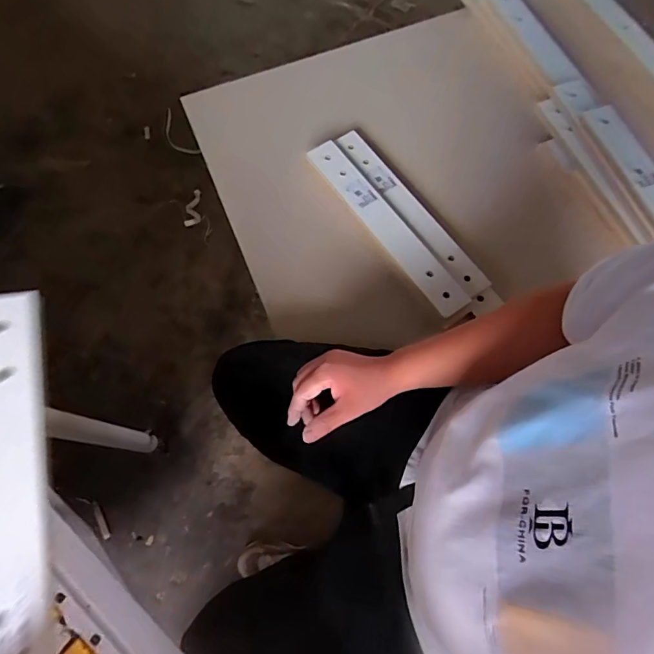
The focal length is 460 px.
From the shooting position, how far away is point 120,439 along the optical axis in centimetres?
102.1

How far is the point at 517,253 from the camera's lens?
2.797 feet

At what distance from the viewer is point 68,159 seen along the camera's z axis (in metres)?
1.621

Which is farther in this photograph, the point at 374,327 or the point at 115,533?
the point at 115,533

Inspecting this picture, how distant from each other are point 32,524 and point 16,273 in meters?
1.129

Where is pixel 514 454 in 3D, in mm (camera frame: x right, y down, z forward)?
(141, 96, 345)

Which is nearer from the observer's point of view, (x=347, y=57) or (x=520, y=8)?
(x=520, y=8)

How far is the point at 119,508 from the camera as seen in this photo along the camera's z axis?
1.235 metres

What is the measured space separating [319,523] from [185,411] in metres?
0.502

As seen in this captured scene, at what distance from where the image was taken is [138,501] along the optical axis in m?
1.251

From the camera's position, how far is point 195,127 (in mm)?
942

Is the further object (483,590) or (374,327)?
(374,327)

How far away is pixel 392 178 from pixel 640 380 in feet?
2.190

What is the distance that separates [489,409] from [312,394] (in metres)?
0.229

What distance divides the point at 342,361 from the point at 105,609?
35.3 cm

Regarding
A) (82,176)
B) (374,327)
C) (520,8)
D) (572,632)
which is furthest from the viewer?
(82,176)

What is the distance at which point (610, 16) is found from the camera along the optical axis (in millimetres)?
841

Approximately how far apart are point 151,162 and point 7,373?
4.667ft

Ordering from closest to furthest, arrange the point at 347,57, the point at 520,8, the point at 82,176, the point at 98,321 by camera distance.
1. the point at 520,8
2. the point at 347,57
3. the point at 98,321
4. the point at 82,176

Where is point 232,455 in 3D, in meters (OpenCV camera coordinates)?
(-0.276, 0.375, 1.334)

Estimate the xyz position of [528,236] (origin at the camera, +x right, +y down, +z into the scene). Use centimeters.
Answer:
(37.0, -16.6, 84.4)

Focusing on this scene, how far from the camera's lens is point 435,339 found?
547 mm

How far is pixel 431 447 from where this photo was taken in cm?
48.4
